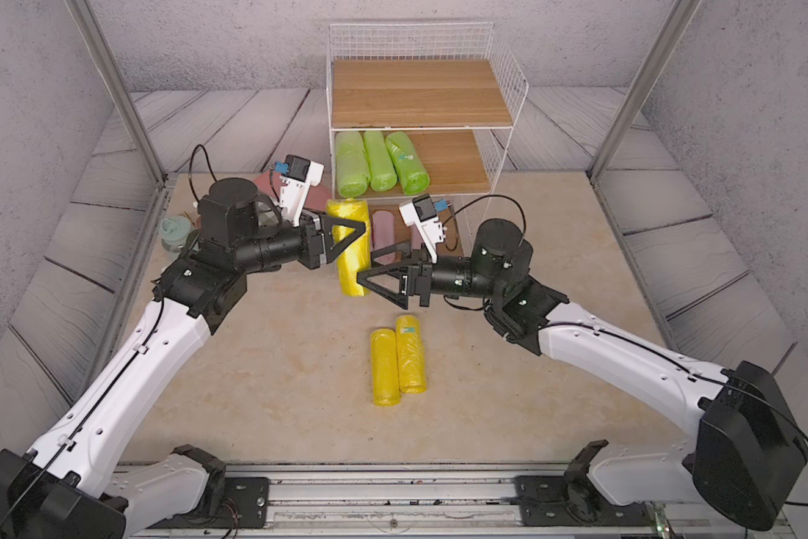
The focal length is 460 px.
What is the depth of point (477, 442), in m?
0.812
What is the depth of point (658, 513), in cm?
72.4
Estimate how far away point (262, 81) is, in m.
1.074
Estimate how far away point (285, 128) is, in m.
1.166
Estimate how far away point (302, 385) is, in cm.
88.4
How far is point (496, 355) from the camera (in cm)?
92.2
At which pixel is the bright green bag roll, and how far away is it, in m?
(414, 179), 0.839 m
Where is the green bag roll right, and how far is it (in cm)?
(383, 177), 84.0 cm
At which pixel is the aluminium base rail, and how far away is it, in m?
(448, 503), 0.758 m
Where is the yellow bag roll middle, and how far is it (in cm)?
(385, 365), 85.6 cm
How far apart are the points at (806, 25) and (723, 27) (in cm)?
16.9
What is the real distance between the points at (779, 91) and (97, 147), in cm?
125.5
